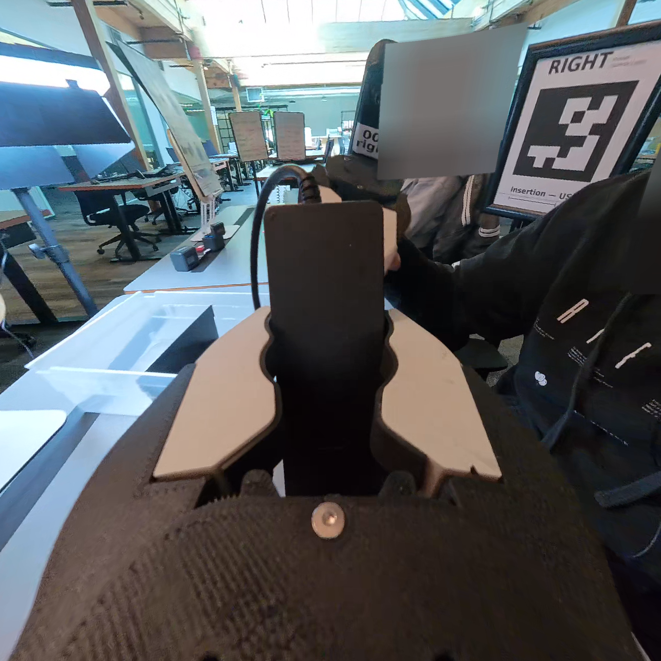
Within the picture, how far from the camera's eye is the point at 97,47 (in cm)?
383.1

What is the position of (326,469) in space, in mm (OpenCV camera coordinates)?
(-2, 61, 122)

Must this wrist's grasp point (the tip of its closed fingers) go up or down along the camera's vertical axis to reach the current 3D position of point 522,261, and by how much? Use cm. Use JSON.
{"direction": "up", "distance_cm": 8.8}

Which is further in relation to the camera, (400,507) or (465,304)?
(465,304)

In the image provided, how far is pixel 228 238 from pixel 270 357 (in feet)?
3.88

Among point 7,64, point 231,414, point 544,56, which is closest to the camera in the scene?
point 231,414

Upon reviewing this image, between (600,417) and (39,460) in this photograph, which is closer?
(600,417)

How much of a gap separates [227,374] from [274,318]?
31 millimetres

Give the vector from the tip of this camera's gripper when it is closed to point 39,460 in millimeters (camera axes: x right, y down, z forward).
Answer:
(-373, 176, 212)

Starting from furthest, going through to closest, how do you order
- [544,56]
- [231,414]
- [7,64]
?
[544,56], [7,64], [231,414]

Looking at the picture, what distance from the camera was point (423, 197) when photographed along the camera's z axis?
1.01 m

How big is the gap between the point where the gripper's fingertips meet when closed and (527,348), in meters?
0.35

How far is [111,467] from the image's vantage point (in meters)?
0.06

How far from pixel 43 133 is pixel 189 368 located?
501 millimetres

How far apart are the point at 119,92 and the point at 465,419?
620.7 centimetres

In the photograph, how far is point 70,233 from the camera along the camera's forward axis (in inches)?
164.51

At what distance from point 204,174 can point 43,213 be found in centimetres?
135.7

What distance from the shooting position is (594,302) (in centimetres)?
30.1

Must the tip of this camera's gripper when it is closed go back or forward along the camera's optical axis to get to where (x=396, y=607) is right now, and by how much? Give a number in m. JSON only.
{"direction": "back", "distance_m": 0.104}

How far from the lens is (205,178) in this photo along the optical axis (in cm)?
107.3

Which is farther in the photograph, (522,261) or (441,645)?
(522,261)

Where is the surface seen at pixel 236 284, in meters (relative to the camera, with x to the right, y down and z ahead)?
(-0.260, -0.127, 0.767)

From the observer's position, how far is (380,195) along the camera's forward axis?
0.793 feet

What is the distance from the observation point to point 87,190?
257.5cm

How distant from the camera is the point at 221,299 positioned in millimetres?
507

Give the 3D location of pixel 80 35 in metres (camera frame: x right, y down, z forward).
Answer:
(-4.357, -5.137, 4.837)

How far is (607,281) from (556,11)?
7.04 meters
